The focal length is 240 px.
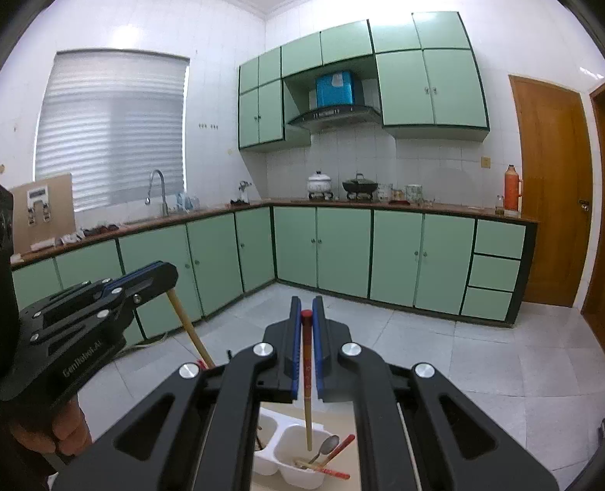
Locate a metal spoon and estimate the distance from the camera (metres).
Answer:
[327,446], 0.218 metres

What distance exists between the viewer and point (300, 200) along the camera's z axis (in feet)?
6.917

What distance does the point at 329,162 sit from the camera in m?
2.261

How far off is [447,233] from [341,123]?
1313 millimetres

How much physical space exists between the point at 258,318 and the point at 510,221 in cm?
184.9

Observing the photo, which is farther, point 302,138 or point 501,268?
point 302,138

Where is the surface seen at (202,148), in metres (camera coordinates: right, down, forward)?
(-0.958, -0.928, 1.992)

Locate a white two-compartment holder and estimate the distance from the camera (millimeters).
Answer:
(284, 443), 239 millimeters

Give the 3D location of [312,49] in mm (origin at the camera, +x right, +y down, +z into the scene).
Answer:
(77, -1733, 1565)

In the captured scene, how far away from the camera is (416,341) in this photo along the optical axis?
4.160 feet

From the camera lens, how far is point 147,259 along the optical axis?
4.019 ft

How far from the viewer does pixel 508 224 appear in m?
1.048

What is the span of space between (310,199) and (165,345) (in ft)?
5.422

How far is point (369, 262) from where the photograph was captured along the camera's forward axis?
169.9cm

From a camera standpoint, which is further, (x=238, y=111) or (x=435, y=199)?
(x=238, y=111)

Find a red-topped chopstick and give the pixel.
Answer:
(306, 375)

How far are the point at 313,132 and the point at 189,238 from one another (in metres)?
1.624

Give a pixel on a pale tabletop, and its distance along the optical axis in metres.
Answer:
[344, 418], 0.369 metres

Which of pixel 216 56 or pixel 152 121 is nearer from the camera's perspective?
pixel 152 121

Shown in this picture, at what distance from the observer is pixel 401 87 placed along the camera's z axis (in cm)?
130.0

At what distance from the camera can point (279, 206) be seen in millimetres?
2066
